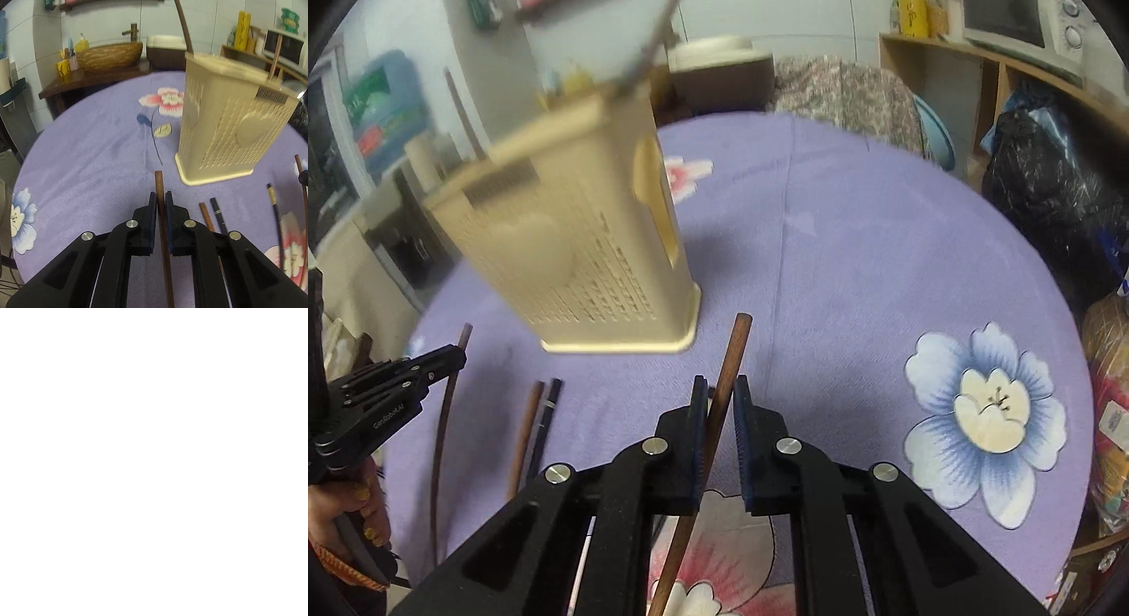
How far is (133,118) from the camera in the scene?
299 mm

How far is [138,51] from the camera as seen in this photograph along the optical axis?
62.0cm

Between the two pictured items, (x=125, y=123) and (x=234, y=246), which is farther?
(x=125, y=123)

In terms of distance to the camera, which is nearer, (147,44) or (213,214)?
(213,214)

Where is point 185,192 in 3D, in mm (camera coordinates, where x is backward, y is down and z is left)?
(-186, 51, -43)

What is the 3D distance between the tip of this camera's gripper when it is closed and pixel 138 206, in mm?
56

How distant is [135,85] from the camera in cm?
42.0

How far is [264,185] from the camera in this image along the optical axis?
18.9cm

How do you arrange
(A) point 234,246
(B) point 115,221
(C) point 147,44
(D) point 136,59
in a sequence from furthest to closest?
(D) point 136,59, (C) point 147,44, (B) point 115,221, (A) point 234,246

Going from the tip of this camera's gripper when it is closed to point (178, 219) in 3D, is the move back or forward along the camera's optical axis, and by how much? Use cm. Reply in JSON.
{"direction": "back", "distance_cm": 5.4}

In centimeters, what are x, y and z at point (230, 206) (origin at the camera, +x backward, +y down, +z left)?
(-16.9, 7.1, -10.2)

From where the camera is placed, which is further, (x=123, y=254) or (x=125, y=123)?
(x=125, y=123)

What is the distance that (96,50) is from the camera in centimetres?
50.9

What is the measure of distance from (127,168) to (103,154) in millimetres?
52

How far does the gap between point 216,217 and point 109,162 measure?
171mm

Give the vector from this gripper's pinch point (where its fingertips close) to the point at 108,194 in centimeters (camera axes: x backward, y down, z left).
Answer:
(-5.1, 1.4, 6.6)

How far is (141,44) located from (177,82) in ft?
1.34

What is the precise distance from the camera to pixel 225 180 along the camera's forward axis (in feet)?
0.65

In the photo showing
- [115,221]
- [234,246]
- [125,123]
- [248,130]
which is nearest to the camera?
[234,246]

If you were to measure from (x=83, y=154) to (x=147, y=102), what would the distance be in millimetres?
206

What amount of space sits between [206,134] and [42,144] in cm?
31.2

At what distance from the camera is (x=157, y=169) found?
210 mm

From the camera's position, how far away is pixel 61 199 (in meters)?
0.17

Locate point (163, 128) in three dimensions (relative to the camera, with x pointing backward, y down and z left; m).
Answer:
(-0.276, -0.048, -0.018)

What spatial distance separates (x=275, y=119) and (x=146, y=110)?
10.34 inches

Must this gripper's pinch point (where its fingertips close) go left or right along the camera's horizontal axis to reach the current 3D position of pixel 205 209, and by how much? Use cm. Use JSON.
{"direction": "right", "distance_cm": 5.8}

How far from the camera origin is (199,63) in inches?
3.82
